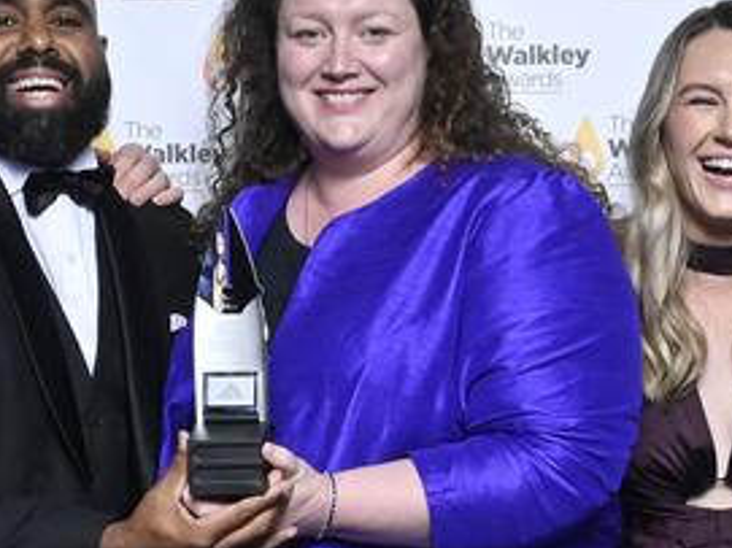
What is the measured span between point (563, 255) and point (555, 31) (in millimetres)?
1244

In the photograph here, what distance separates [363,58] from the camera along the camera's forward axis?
2.46m

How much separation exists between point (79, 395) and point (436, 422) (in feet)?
1.65

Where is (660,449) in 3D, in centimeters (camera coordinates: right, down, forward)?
(41, 24, 273)

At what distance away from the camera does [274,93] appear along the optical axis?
9.01 ft

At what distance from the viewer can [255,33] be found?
2.75 m

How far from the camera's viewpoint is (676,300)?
2847 millimetres

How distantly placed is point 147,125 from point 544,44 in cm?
73

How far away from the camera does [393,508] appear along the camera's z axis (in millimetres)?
2240

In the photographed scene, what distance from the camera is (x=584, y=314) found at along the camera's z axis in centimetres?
236

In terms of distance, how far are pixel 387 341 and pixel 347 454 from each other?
0.14 meters

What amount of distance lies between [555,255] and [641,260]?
559 mm

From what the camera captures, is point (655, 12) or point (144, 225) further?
point (655, 12)

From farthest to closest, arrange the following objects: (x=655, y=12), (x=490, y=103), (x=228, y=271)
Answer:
(x=655, y=12)
(x=490, y=103)
(x=228, y=271)

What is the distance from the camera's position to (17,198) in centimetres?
271

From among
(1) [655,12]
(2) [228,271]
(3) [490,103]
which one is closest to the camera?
(2) [228,271]

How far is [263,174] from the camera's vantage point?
107 inches

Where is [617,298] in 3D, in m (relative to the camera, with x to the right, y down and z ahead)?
(0.31, 0.03, 2.41)

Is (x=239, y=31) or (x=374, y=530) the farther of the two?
(x=239, y=31)

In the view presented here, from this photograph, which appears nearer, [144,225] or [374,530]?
[374,530]

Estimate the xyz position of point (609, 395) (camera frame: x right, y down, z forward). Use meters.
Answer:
(0.29, 0.15, 2.36)

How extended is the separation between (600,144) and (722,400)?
2.92 ft

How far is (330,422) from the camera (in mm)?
2310
